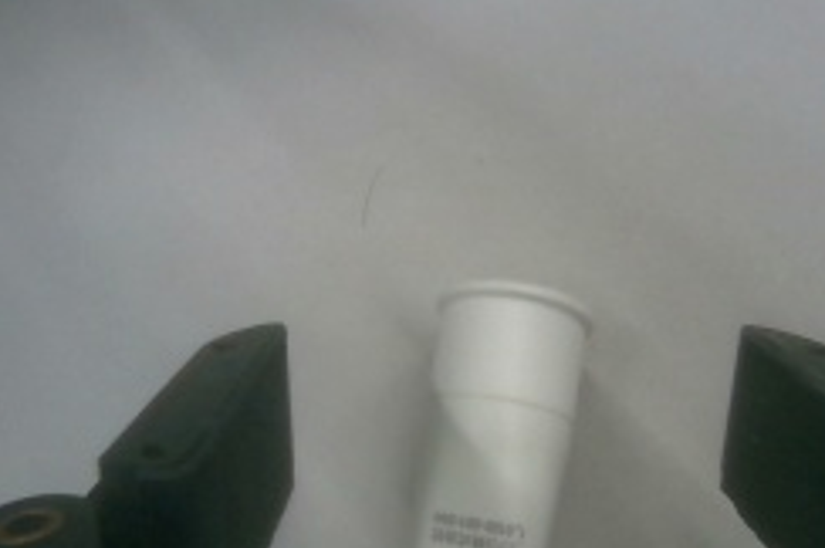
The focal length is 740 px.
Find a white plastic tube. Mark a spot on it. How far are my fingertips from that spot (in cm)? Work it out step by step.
Where the fingertips would meet: pixel (500, 364), depth ~ 11.2 cm
White plastic tube: pixel (515, 326), depth ~ 11.4 cm
Ahead = object depth - fingertip depth = 11.4 - 11.2 = 0.2 cm
Right of the fingertips ~ 0.2 cm
Down from the fingertips ~ -0.6 cm
Total distance = sqrt(ahead**2 + right**2 + down**2) = sqrt(0.2**2 + 0.2**2 + (-0.6)**2) = 0.7 cm
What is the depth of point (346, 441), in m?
0.135
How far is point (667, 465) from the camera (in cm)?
12.9
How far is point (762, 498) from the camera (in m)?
0.090
